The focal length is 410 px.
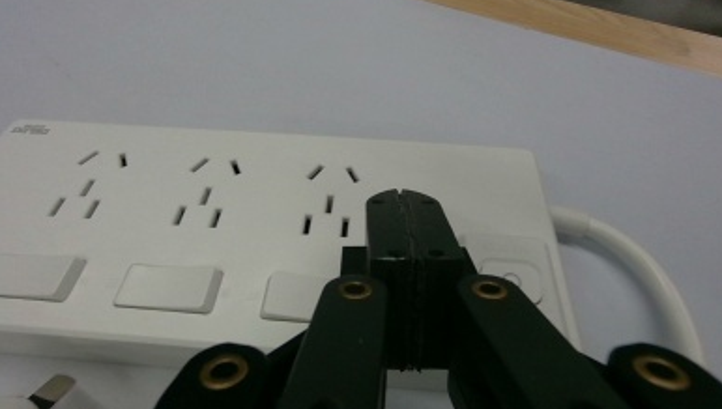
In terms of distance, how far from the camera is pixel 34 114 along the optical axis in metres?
0.21

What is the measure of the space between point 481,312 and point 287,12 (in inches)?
10.33

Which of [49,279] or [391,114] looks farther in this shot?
[391,114]

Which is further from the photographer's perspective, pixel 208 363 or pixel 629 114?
pixel 629 114

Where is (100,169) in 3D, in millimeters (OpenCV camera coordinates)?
(-97, -13, 151)

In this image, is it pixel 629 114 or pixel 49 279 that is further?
pixel 629 114

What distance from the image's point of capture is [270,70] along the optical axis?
229 mm

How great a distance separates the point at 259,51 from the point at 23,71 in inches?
5.18

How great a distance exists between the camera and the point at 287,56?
0.24 m

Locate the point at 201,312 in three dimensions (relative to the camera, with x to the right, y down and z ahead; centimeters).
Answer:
(-4.6, 3.1, 11.8)

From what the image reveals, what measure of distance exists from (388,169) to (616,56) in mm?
183

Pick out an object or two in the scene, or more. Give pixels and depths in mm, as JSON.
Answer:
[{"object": "power strip", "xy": [249, 217], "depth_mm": 138}, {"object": "switches", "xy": [292, 297], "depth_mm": 120}]

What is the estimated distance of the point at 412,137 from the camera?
19.7cm

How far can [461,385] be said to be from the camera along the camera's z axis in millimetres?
70

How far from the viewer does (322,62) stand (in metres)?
0.23

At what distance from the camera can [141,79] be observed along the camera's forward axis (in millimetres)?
224

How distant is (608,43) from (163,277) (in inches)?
12.48

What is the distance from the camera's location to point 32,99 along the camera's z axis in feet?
0.70
